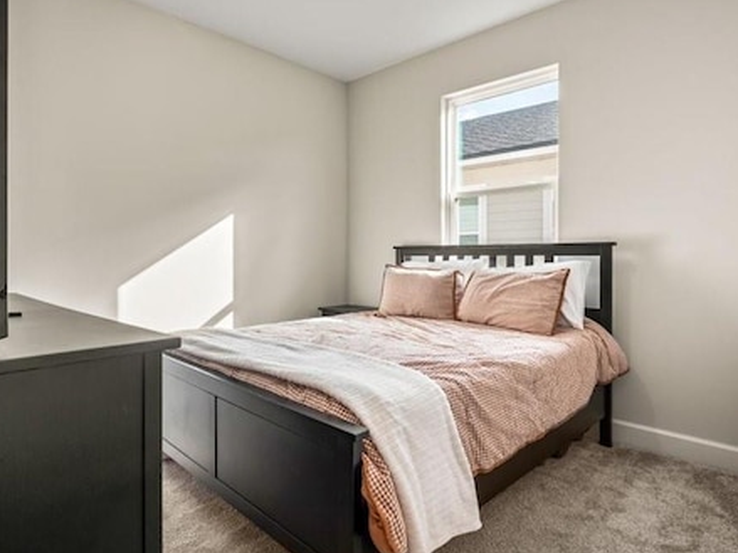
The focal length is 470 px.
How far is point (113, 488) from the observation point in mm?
729

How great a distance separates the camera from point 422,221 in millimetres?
3754

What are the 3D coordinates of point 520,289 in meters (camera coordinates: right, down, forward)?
(0.83, 0.07, 2.69)

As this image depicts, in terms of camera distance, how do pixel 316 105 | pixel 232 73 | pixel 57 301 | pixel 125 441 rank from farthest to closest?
pixel 316 105
pixel 232 73
pixel 57 301
pixel 125 441

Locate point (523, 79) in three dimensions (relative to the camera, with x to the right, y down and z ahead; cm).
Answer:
(104, -134, 321)

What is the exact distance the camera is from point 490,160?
3.45m

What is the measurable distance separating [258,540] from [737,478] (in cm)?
227

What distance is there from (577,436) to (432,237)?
1.72m

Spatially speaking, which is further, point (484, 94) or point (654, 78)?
point (484, 94)

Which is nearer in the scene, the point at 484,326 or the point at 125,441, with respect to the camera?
the point at 125,441

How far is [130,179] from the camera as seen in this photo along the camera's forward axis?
110 inches

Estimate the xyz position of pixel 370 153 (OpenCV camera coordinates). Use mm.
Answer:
(3, -1096, 4118)

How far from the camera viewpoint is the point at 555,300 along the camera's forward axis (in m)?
2.57

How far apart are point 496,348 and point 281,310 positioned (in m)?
2.09

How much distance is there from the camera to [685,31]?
2576 mm

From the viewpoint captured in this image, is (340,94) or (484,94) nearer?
(484,94)

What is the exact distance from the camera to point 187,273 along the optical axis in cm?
313

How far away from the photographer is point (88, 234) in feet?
8.56

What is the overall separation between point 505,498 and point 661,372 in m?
1.26

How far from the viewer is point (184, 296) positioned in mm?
3119

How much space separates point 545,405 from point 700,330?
1.21 meters

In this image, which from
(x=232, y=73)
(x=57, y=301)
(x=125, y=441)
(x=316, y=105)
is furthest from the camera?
(x=316, y=105)

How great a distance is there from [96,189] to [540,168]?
283cm
